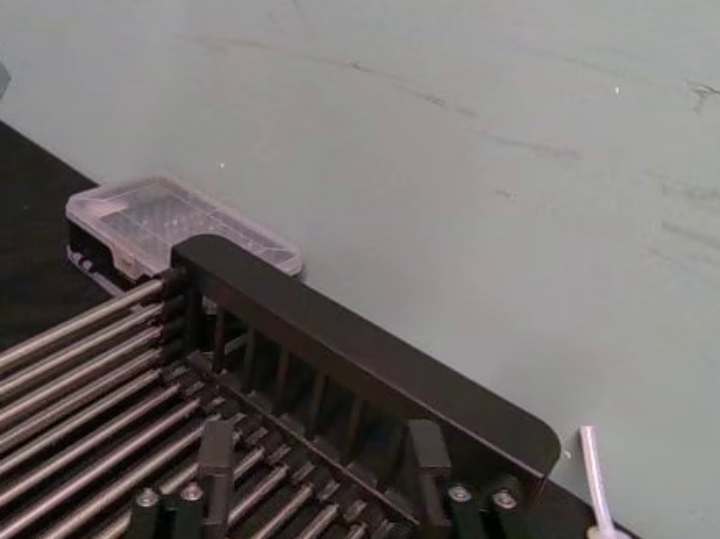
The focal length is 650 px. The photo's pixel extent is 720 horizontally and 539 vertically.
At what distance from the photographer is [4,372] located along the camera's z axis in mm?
264

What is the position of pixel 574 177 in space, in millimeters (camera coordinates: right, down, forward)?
(102, -44, 317)

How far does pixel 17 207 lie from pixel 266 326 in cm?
31.7

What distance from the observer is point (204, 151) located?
1.552ft

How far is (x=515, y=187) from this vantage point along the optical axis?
1.104 feet

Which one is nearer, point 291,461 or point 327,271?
point 291,461

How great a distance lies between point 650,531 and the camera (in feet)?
1.169

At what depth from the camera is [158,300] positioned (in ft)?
1.114

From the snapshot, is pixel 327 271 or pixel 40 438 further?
pixel 327 271

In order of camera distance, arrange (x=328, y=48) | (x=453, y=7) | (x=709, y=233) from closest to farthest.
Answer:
(x=709, y=233) < (x=453, y=7) < (x=328, y=48)

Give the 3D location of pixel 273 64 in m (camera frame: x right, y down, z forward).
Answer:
(-0.056, -0.131, 0.405)

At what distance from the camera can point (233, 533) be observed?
29.7cm

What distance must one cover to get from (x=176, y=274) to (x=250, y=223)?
11.6 cm

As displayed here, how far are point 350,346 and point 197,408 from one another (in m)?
0.105

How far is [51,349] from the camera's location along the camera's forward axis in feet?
0.952

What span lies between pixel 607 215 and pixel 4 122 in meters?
0.609

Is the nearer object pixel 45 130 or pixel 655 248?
pixel 655 248

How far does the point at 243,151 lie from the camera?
0.447 meters

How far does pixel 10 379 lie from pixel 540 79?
0.279 metres

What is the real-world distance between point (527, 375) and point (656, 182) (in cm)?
12.8

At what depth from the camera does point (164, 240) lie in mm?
412

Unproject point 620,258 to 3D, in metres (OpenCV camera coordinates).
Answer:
(0.123, -0.006, 0.317)

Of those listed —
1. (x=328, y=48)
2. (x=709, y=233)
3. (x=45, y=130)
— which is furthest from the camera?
(x=45, y=130)
